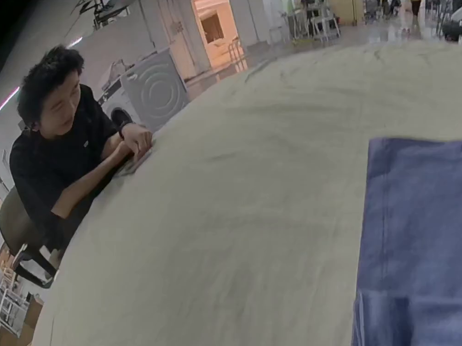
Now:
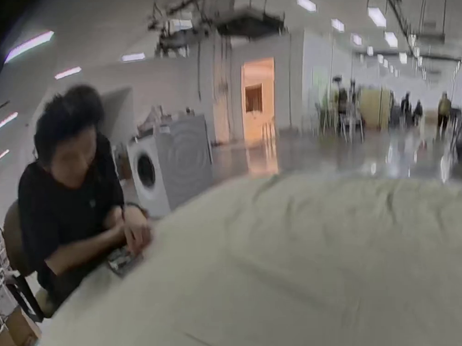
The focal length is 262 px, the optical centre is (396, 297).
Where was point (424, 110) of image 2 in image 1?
[403, 0]
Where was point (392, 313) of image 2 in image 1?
[391, 103]
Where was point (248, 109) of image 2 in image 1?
[209, 39]
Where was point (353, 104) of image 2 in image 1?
[322, 3]
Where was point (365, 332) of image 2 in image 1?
[370, 113]
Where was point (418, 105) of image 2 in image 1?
out of view
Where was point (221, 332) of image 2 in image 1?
[241, 145]
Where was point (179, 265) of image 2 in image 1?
[189, 136]
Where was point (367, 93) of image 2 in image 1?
out of view
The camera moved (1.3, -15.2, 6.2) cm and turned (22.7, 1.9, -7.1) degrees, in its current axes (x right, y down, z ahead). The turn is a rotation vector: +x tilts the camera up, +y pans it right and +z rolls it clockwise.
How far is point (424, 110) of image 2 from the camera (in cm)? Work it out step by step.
Match in image 1: (403, 0)
Lens distortion: too large to triangulate
Estimated depth ≈ 541.0 cm
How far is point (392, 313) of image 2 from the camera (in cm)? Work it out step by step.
Match in image 1: (391, 103)
Lens distortion: too large to triangulate
Estimated depth ≈ 31.6 cm
